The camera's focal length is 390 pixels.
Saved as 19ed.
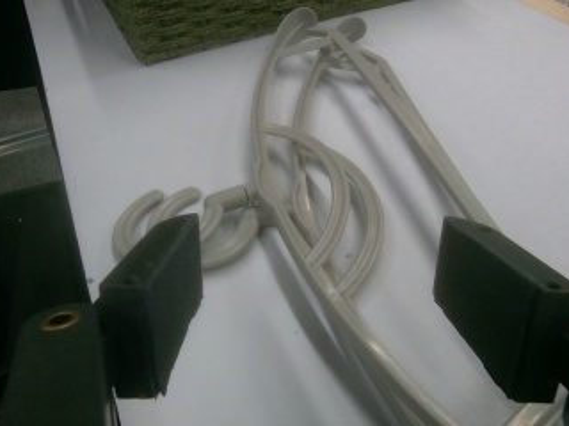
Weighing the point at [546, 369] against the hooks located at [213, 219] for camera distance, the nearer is the point at [546, 369].
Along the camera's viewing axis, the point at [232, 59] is 34.2 cm out.
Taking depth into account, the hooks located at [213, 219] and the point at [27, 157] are 111.3 cm apart.
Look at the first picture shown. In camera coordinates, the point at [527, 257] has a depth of 7.8 cm.
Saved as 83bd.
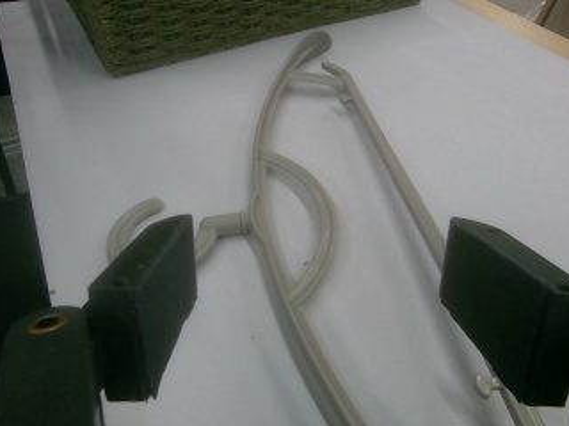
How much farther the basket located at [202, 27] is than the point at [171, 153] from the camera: 6.6 cm.
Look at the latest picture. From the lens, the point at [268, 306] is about 20.9 cm away.
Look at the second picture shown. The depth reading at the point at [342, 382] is 18.5 cm.
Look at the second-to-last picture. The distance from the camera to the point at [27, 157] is 107.7 cm.
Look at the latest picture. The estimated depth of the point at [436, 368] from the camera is 19.1 cm.
